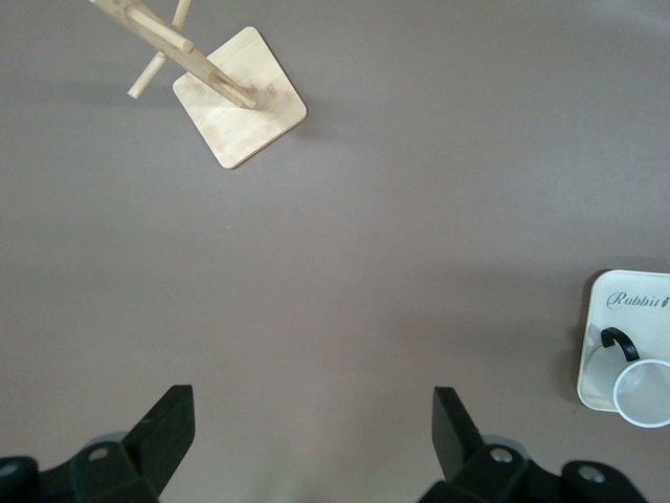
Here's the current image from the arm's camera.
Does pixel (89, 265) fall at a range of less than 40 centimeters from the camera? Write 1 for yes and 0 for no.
0
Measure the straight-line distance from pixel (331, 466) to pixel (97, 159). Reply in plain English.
They're about 64.9 centimeters apart.
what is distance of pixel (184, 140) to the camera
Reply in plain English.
Roughly 65.4 centimeters.
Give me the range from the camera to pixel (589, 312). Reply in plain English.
Looks like 61.4 centimeters.
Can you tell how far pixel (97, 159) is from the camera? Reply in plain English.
Its depth is about 67.1 centimeters.
